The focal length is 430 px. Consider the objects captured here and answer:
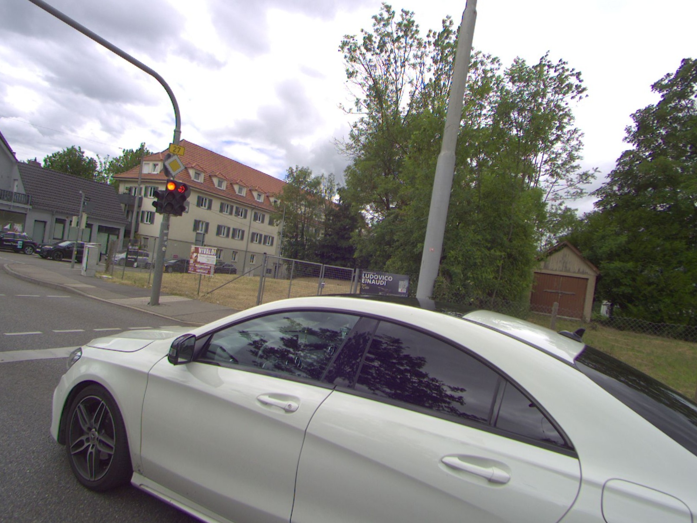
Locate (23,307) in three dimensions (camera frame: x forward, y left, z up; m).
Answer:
(8.58, 6.74, -0.92)

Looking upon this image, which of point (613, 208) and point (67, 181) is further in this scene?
point (67, 181)

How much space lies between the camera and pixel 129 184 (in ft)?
167

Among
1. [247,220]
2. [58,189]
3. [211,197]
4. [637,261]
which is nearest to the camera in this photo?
[637,261]

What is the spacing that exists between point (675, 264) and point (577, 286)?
12.9 feet

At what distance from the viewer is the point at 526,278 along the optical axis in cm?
1515

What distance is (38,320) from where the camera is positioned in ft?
24.4

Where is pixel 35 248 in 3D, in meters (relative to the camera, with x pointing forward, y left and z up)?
(31.20, 23.50, 0.97)

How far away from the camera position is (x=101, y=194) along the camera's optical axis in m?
43.1

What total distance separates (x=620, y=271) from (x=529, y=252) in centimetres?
943

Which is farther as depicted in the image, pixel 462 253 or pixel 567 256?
pixel 567 256

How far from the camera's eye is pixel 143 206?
4957 centimetres

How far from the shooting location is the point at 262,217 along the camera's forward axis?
6204 centimetres

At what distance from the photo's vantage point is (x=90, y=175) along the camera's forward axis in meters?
50.4

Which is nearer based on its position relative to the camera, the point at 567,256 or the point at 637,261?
the point at 637,261

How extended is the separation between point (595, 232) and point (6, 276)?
25399 mm

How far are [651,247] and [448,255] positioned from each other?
15201 millimetres

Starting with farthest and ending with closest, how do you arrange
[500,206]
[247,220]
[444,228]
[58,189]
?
[247,220] → [58,189] → [500,206] → [444,228]

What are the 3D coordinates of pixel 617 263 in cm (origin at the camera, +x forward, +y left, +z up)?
(2030, -1226, -9)

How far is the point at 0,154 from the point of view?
36575 millimetres

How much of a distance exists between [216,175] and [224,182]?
5.98 ft

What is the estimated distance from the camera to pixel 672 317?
1988 centimetres

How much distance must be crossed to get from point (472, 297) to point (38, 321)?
8.94 meters
